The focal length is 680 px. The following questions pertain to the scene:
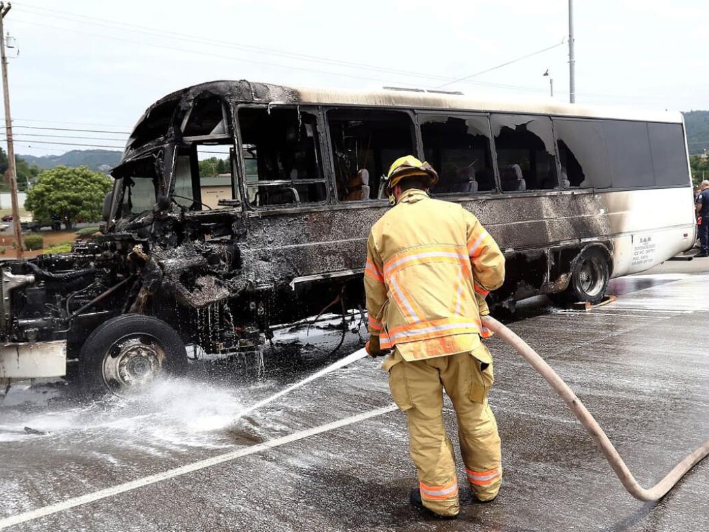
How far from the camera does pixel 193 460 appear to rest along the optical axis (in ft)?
15.4

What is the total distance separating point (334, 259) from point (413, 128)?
6.79 feet

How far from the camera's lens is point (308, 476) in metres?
4.28

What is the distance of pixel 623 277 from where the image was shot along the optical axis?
48.4 ft

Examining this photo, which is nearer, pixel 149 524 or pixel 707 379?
pixel 149 524

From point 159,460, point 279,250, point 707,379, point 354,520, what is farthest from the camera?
point 279,250

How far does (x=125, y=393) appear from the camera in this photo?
627 centimetres

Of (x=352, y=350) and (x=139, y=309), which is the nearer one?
(x=139, y=309)

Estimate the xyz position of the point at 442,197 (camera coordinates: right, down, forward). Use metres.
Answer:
(1.10, -0.86, 8.51)

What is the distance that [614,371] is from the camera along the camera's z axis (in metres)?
6.36

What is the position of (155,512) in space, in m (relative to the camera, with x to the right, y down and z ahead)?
(-1.12, 1.39, 3.89)

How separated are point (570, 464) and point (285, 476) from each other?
179 cm

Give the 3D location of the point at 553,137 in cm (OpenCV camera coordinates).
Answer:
(291, -188, 993)

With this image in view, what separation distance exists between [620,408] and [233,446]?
2.96 metres

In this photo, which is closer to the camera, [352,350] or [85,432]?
[85,432]

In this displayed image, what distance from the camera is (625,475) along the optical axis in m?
3.48

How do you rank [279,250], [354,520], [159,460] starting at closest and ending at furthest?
[354,520] → [159,460] → [279,250]

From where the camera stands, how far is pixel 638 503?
143 inches

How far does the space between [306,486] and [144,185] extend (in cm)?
455

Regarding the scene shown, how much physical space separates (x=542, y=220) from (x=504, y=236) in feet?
2.95

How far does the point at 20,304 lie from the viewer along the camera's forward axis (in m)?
6.74

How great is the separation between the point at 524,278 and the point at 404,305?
6.20 m

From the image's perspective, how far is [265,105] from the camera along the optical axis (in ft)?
23.0
